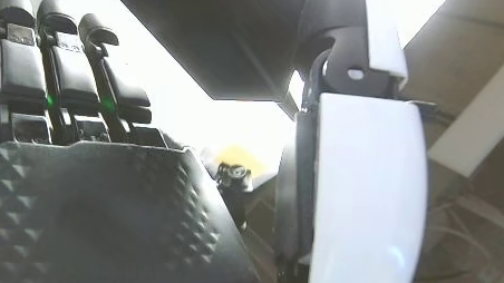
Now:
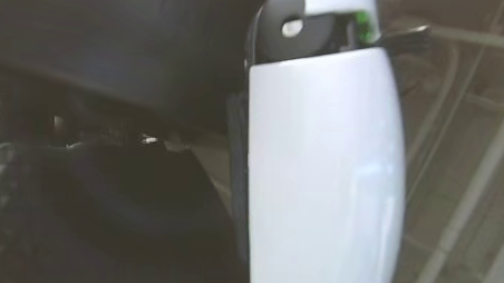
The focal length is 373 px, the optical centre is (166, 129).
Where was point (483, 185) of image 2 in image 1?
out of view
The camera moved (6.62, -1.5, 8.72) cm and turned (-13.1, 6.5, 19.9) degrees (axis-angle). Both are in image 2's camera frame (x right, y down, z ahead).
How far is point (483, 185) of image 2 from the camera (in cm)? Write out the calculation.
Same point in image 1: out of view, so can't triangulate
Depth by eye ≈ 150.1 cm
